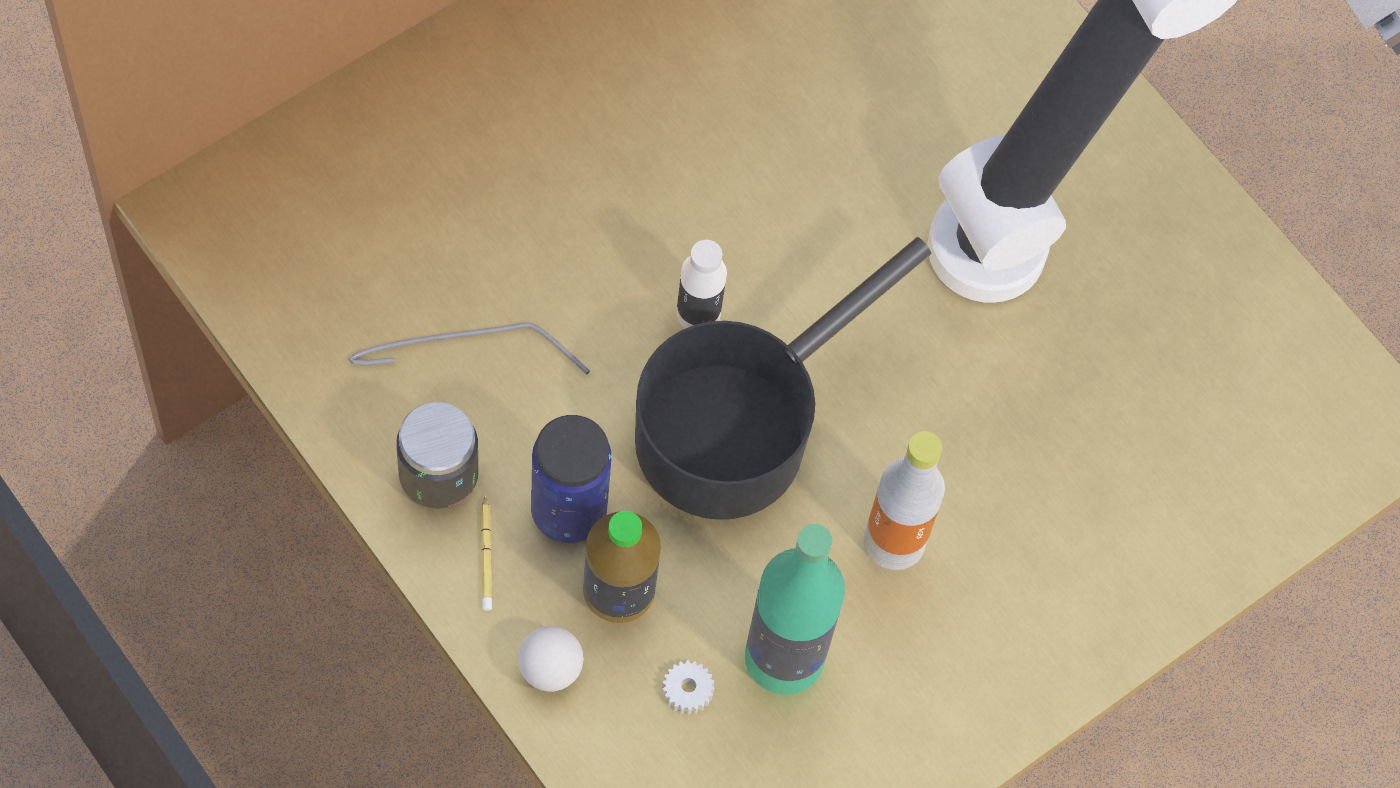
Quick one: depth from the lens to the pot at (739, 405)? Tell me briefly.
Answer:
I'd estimate 2.95 m.
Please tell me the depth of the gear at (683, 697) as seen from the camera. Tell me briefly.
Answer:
Roughly 2.81 m.
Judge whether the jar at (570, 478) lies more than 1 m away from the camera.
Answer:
yes
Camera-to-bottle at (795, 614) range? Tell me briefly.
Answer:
About 2.66 m from the camera.
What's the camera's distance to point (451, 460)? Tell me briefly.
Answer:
It's about 2.81 m away.
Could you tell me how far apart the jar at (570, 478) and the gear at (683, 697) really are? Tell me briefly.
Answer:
Looks like 0.24 m.
